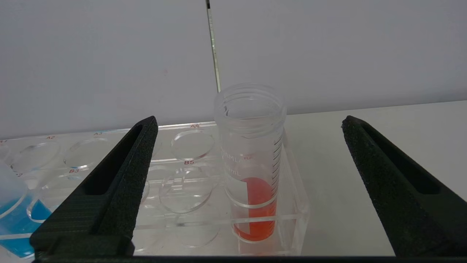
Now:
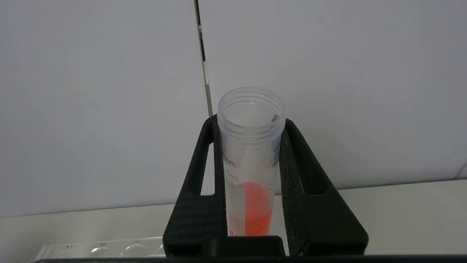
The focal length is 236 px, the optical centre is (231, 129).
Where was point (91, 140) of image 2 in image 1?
[39, 22]
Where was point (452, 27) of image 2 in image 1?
out of view
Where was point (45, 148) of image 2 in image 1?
out of view
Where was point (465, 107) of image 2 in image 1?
out of view
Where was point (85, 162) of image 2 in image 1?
[38, 61]
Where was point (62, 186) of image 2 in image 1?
[15, 101]
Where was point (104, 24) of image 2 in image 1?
out of view
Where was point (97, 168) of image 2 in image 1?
[55, 71]
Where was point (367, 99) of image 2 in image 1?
out of view
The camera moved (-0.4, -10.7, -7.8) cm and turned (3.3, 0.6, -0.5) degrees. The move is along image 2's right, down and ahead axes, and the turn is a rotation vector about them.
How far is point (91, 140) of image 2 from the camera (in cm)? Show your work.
Match in image 1: (39, 22)
Lens distortion: small
Without the rotation = (39, 22) rotated by (-3.3, -0.6, 0.5) degrees = (40, 36)
Parallax in y = 36 - 140 = -104 px
Pixels from centre = 36 - 129 = -93 px
Depth = (focal length × move down - pixels from centre × move ahead) / parallax = (236 × (-10.7) - (-93) × (-7.8)) / (-104) = (-2525.2 - 725.4) / (-104) = -3250.6 / (-104) = 31.3 cm
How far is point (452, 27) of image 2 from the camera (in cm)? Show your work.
Match in image 1: out of view, so can't triangulate
Estimated depth ≈ 24.3 cm
